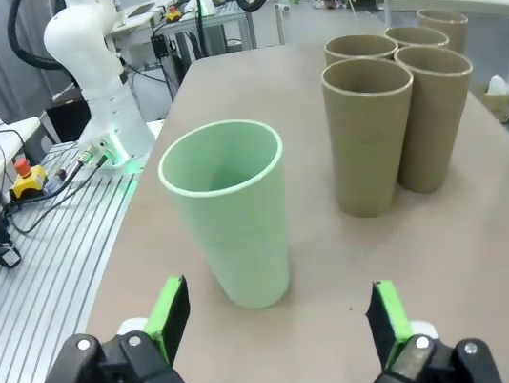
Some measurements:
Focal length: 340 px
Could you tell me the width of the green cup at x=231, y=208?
About 0.074 meters.

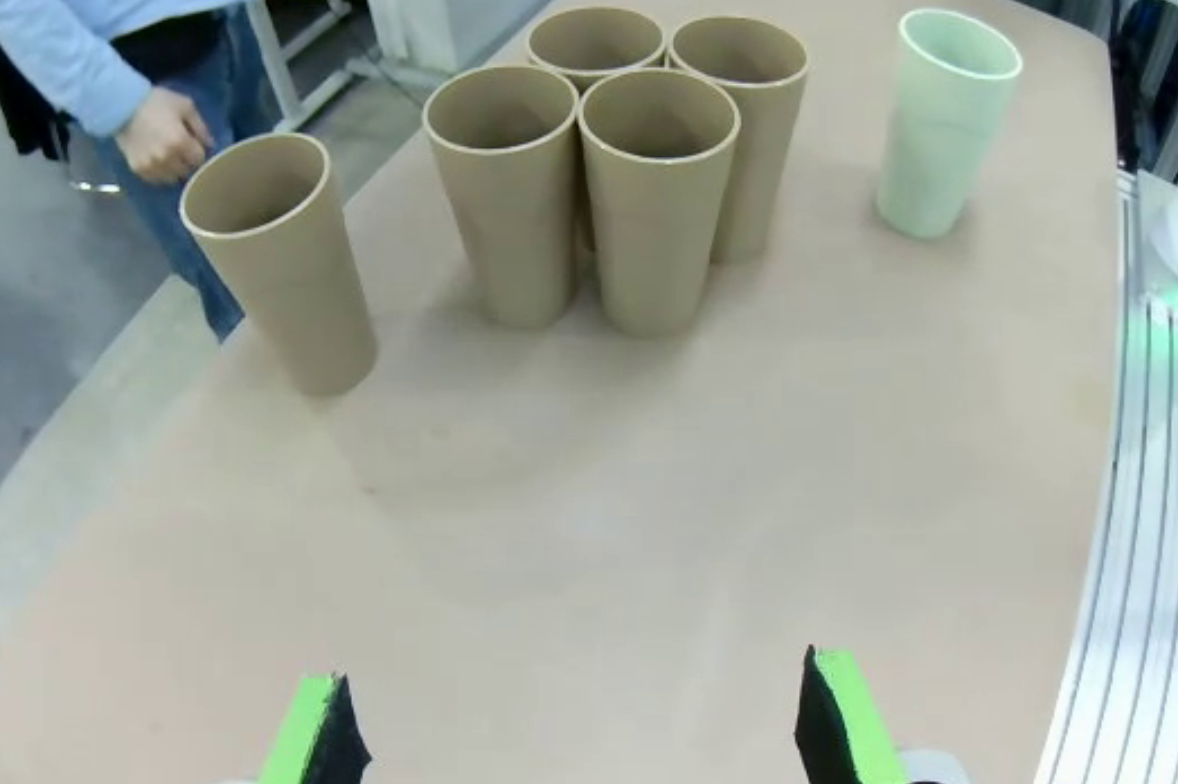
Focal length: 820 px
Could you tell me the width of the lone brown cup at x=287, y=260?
About 0.075 meters.

